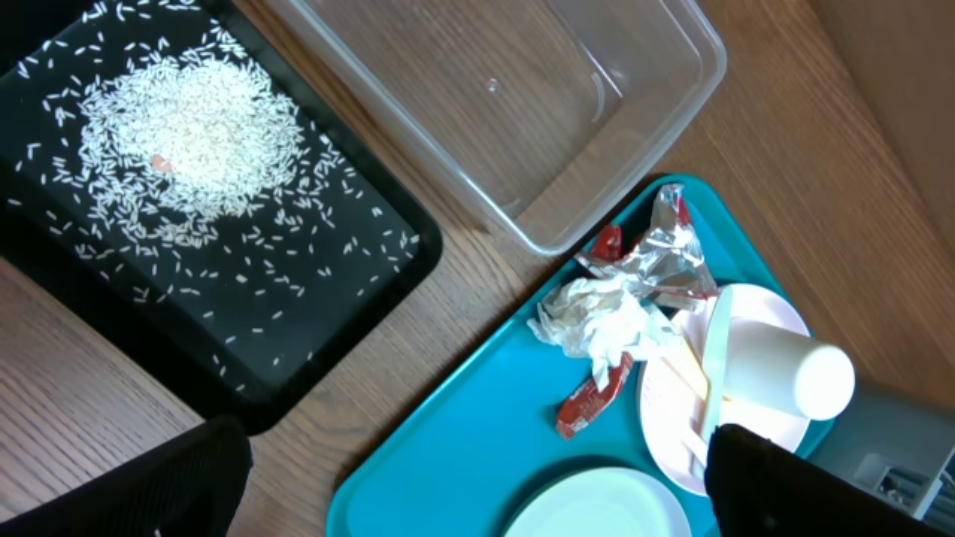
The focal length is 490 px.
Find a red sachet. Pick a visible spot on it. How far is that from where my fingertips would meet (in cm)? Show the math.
Where the fingertips would meet: at (474, 440), depth ≈ 9.5 cm
Red sachet: at (575, 419), depth ≈ 38.0 cm
Forward = object depth - fingertip depth = 38.0 - 9.5 = 28.5 cm
Right of the fingertips ≈ 7.6 cm
Down from the fingertips ≈ 8.4 cm
Distance = sqrt(forward^2 + right^2 + down^2) = sqrt(28.5^2 + 7.6^2 + 8.4^2) = 30.7 cm
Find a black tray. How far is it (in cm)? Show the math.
Pixel: (220, 373)
Opposite edges: (57, 295), (290, 68)
Span in the image = sqrt((290 - 57)^2 + (295 - 68)^2) = 325 px
Real span ≈ 19.7 cm
Distance = focal length * real span / span in the image = 490 * 19.7 / 325 = 29.7 cm
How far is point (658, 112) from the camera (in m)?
0.332
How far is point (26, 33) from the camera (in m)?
0.281
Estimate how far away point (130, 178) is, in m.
0.305
